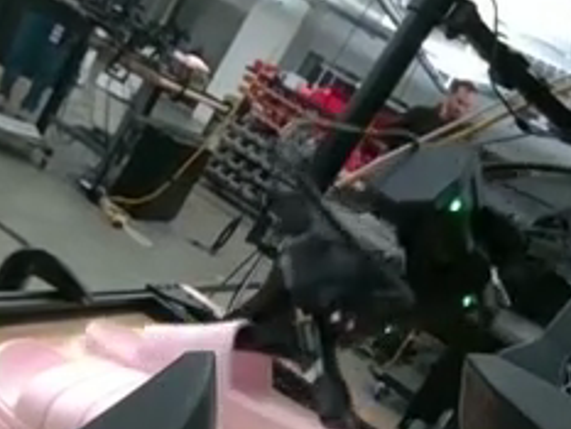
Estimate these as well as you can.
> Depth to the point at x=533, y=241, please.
Approximately 577 millimeters.
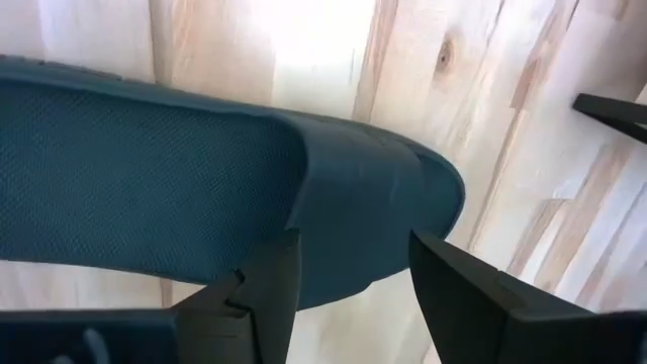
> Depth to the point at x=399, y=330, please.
Approximately 291 millimeters.
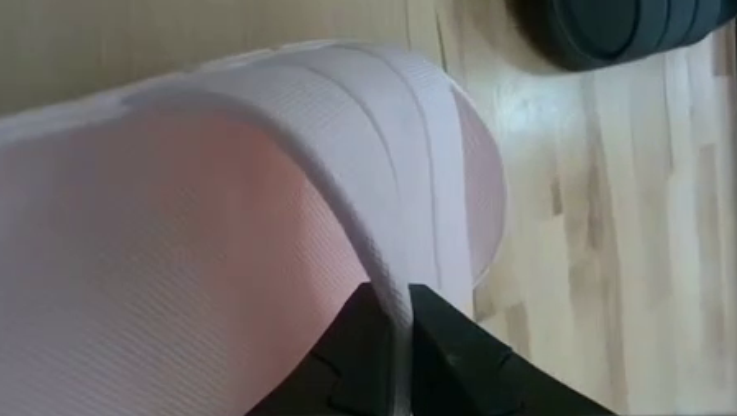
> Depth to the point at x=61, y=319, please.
Approximately 156 millimeters.
